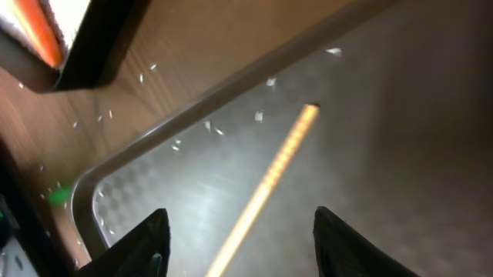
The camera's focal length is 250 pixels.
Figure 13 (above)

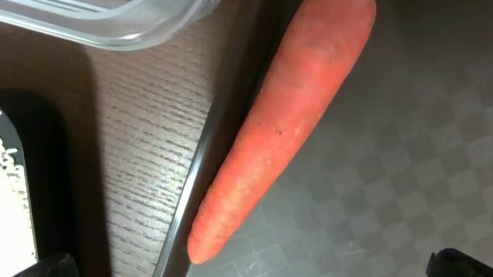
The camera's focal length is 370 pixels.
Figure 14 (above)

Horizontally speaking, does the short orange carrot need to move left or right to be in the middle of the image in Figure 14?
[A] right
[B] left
[B]
